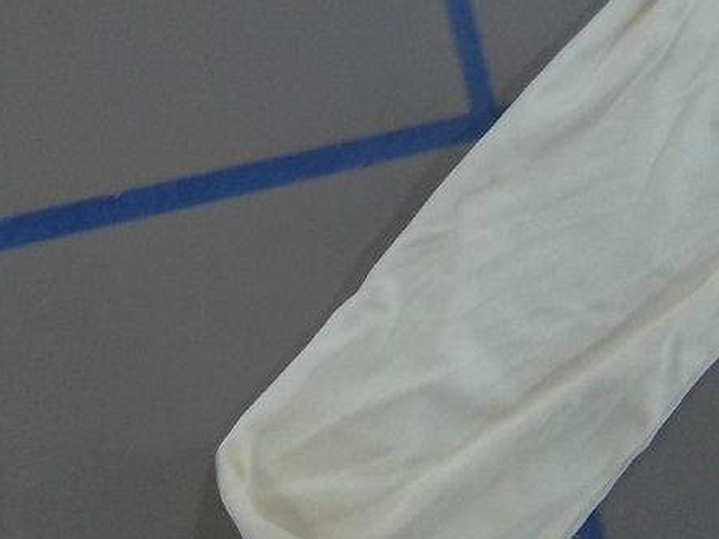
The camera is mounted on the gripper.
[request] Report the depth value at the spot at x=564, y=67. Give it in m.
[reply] 0.280 m
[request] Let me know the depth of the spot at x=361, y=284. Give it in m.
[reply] 0.259 m
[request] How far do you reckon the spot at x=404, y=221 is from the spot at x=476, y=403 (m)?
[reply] 0.068 m
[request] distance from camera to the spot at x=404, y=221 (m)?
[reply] 0.266 m
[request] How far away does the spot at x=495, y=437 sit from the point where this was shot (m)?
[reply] 0.260 m
